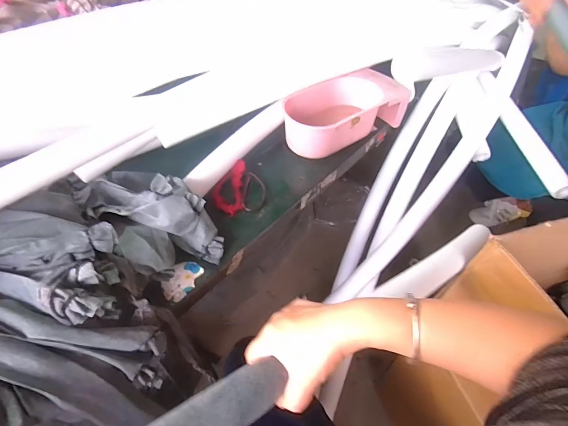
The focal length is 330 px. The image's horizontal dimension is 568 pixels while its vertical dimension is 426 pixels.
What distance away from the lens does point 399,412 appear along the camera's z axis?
95.6 centimetres

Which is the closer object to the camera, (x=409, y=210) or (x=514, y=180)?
(x=409, y=210)

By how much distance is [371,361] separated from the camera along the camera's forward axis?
1042 millimetres

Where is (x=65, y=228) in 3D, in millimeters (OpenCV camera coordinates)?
(-288, 20, 434)

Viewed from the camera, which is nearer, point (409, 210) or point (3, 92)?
point (3, 92)

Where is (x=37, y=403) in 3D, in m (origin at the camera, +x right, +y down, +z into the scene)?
(-0.266, 0.205, 0.354)

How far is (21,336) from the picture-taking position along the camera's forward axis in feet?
1.221

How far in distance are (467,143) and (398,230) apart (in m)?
0.269

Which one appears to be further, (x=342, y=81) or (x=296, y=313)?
(x=342, y=81)

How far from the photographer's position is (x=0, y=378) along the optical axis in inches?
13.94

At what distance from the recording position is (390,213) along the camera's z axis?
82.8cm

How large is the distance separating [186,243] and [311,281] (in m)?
0.772

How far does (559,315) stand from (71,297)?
58.0 centimetres

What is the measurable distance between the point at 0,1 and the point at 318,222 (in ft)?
4.089

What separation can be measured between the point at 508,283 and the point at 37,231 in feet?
2.119

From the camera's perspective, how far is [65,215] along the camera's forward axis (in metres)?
0.471

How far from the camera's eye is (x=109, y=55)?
59.7cm

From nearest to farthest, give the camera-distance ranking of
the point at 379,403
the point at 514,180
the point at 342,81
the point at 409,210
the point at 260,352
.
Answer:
the point at 260,352, the point at 342,81, the point at 409,210, the point at 379,403, the point at 514,180

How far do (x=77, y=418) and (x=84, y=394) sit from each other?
2.7 centimetres

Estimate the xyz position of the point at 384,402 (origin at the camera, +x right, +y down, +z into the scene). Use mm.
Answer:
(305, 577, 1003)

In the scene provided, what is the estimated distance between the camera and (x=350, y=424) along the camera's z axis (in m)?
0.920

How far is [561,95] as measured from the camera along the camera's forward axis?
3.632 ft

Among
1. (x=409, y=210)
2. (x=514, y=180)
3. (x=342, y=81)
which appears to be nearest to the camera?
(x=342, y=81)
